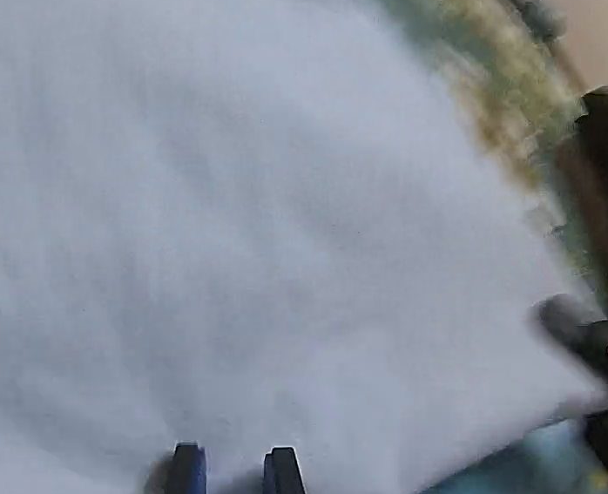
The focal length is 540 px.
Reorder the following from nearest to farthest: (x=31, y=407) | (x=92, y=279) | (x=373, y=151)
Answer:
(x=31, y=407)
(x=92, y=279)
(x=373, y=151)

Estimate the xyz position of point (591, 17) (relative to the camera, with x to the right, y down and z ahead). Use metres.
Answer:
(1.229, -0.991, 1.878)

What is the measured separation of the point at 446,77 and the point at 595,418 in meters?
0.27

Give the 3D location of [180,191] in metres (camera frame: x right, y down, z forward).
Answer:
(-0.038, -0.018, 0.162)

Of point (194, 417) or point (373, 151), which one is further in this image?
point (373, 151)

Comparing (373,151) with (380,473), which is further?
(373,151)

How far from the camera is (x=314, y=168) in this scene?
0.21 m

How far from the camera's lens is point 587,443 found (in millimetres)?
207

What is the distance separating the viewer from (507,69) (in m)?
0.57

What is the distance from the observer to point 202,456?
0.12 meters

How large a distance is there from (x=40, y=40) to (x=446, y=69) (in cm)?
32.1

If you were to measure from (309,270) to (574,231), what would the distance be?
361mm

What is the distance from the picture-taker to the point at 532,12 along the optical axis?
0.91 metres

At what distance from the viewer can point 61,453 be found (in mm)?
108

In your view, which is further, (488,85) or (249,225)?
(488,85)

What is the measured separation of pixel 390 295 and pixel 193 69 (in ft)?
0.37

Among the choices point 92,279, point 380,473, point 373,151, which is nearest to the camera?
point 92,279

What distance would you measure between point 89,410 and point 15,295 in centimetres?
3.3

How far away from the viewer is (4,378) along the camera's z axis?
0.11 meters

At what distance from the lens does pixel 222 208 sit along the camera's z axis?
170 mm

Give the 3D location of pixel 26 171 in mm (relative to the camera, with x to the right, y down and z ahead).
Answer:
(-75, -23, 131)

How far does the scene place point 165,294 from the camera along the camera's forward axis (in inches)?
5.58

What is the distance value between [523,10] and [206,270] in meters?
0.99
